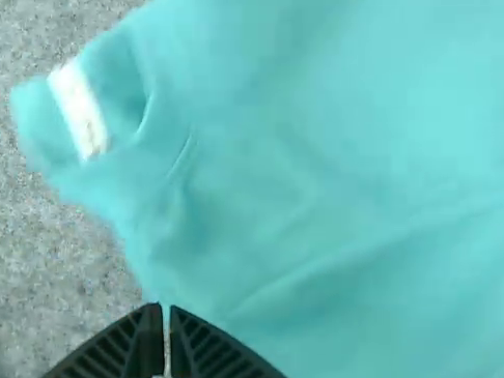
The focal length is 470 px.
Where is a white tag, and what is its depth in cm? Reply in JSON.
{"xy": [80, 113], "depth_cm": 18.2}
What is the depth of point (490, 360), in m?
0.146
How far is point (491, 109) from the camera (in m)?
0.153
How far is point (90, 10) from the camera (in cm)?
20.7
